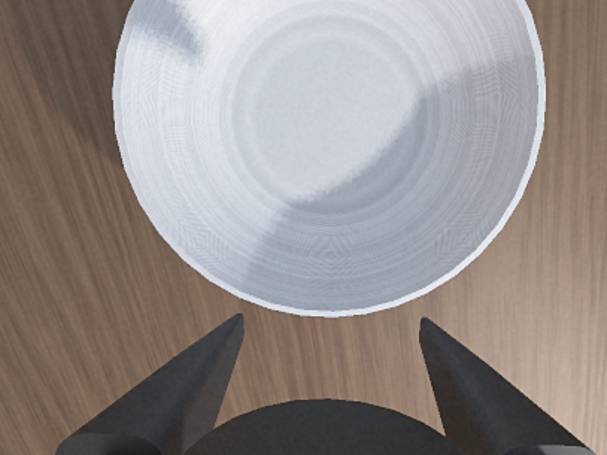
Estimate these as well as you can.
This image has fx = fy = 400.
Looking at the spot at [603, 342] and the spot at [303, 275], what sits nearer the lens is the spot at [303, 275].
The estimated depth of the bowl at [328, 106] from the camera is 19.1 centimeters.
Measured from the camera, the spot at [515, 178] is 16.9 centimeters away.
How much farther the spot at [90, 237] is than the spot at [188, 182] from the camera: 3.3 centimeters.
